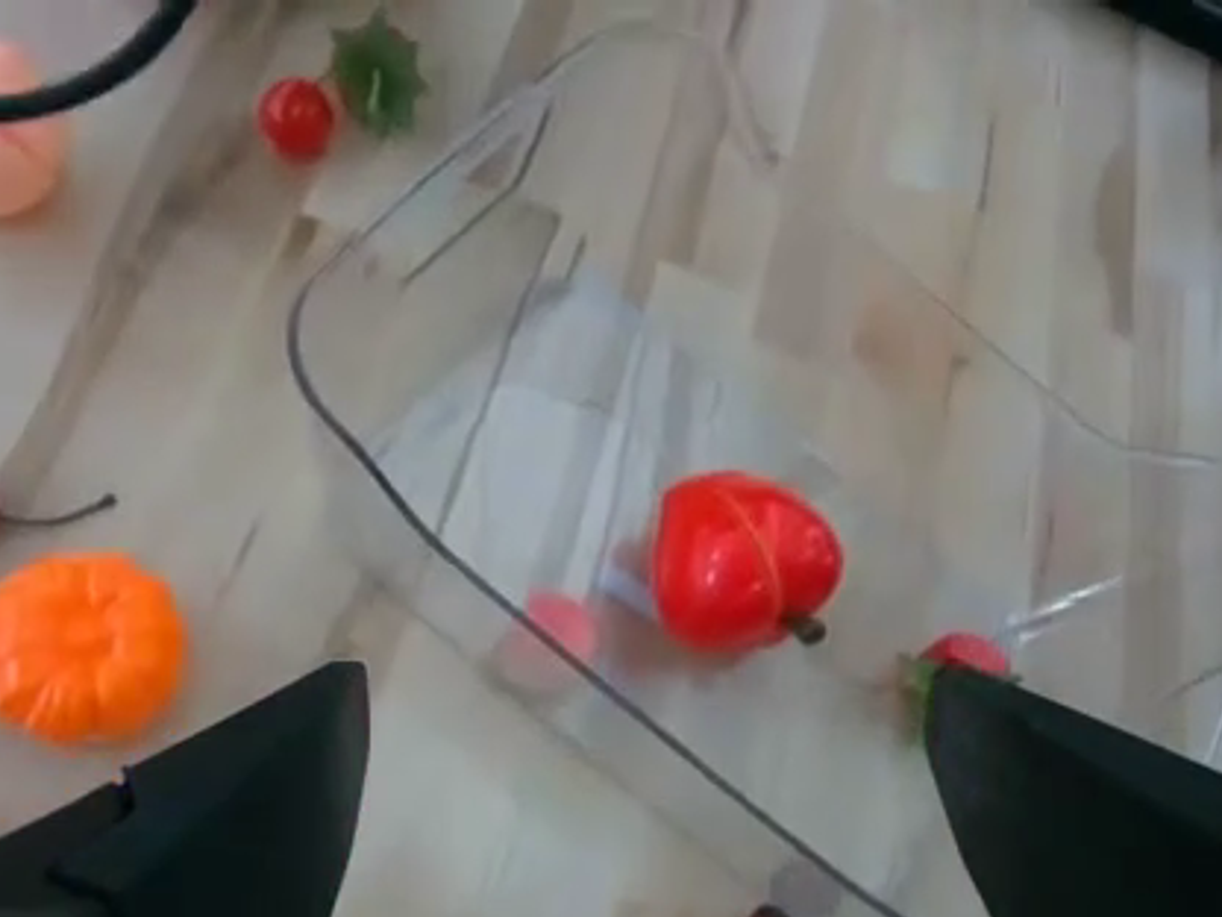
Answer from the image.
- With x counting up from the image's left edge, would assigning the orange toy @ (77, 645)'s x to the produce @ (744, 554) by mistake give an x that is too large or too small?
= too small
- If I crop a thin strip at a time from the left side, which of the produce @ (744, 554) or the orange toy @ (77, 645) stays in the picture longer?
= the produce
